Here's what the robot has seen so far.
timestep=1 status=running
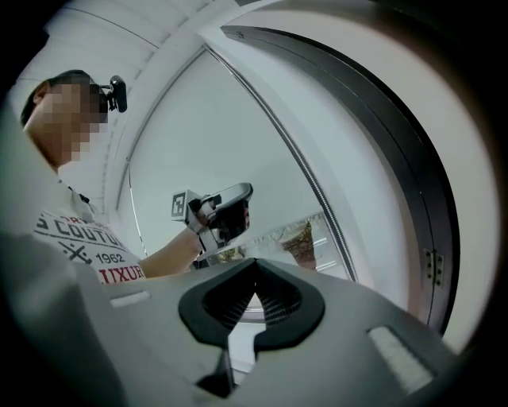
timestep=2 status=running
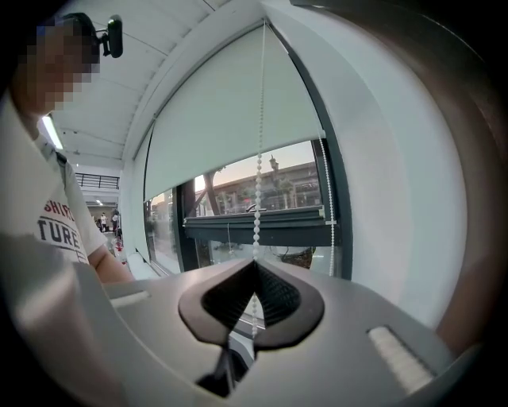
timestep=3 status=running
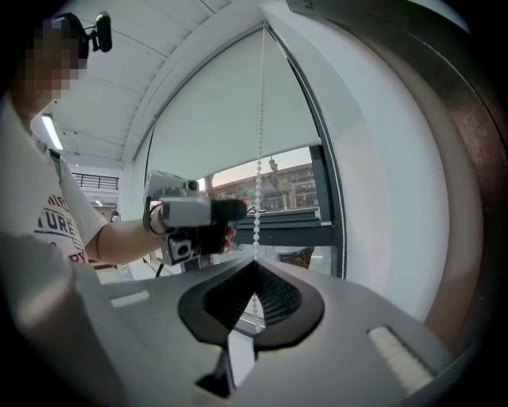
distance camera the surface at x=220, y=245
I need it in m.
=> 0.164
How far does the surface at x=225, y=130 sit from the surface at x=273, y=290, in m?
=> 0.553
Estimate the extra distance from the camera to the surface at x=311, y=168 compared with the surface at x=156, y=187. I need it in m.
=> 0.268
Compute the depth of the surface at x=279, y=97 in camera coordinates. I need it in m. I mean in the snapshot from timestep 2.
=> 0.333
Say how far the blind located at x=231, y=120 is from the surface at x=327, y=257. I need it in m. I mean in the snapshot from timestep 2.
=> 0.660
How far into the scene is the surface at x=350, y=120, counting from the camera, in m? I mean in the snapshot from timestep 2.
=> 0.265
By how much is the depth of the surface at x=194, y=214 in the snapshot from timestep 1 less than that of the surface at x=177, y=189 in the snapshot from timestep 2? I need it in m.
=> 0.485
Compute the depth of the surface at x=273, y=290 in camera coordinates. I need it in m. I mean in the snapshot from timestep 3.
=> 0.075
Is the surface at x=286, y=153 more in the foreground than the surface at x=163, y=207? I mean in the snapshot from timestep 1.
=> yes
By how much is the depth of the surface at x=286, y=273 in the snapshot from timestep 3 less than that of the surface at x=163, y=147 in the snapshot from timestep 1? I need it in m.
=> 0.653
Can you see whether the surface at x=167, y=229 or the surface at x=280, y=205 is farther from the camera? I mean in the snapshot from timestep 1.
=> surface at x=167, y=229
